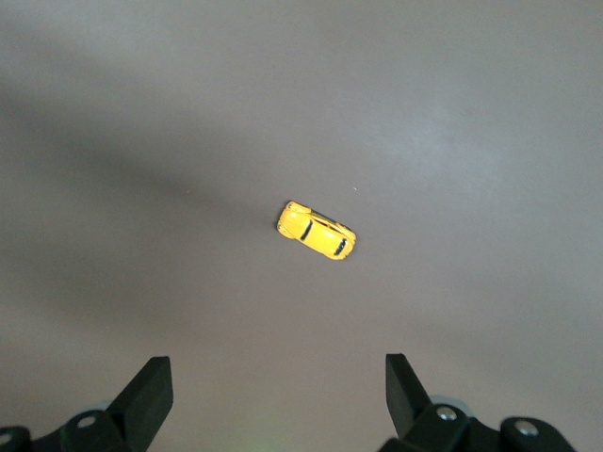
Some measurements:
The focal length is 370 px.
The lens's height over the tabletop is 0.480 meters.
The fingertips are 0.336 meters off the tabletop.
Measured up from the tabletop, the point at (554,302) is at 0.000 meters.
